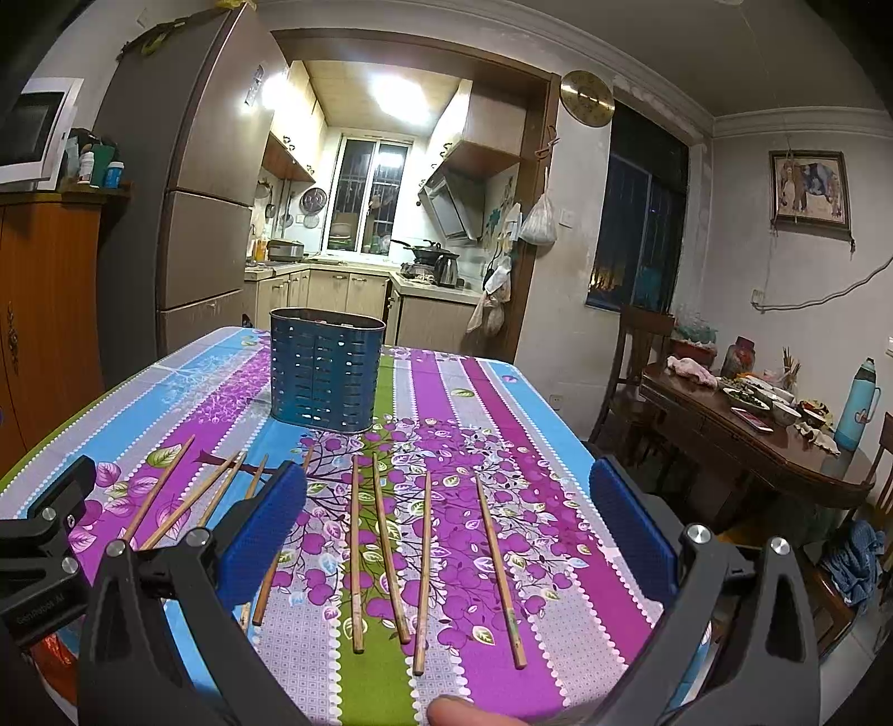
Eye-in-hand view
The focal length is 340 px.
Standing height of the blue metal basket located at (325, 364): 13.9 cm
